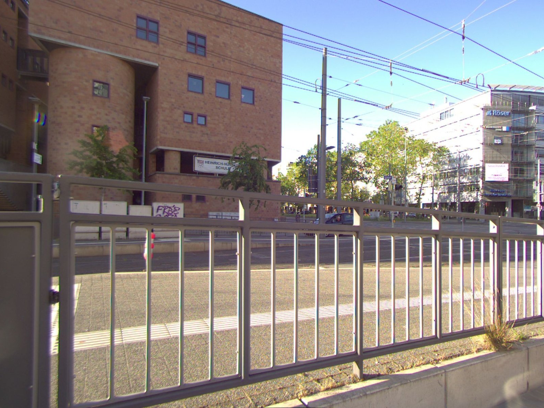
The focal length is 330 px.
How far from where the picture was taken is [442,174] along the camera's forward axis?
74.3 m

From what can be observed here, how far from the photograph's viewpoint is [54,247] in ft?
31.6

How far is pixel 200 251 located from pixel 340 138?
2251 cm

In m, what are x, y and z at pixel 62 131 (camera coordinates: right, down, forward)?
(-15.50, -5.18, 25.95)

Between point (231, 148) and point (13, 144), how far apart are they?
962 inches

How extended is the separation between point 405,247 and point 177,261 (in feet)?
26.5

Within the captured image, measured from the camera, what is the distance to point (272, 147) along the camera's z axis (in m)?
34.3

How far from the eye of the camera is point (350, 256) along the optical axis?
386 inches

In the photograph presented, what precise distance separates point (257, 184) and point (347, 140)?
3915 centimetres

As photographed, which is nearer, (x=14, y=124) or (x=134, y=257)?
(x=134, y=257)

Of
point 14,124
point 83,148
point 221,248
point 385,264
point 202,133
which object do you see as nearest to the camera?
point 385,264

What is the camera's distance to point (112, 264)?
27.3ft

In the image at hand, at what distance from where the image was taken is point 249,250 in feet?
37.7

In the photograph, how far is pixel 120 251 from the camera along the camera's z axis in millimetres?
10376

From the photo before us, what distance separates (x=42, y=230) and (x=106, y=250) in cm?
362

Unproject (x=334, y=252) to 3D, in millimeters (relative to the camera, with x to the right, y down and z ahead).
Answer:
(1994, 1488, 10472)

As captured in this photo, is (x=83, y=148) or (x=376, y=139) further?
(x=376, y=139)

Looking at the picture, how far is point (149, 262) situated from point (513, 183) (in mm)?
78837

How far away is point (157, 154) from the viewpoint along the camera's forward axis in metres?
33.2

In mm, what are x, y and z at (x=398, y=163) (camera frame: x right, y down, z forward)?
(24606, -7516, 63553)

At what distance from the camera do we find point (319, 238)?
49.8 ft

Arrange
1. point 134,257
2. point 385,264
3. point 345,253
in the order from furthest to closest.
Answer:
point 345,253 > point 134,257 > point 385,264
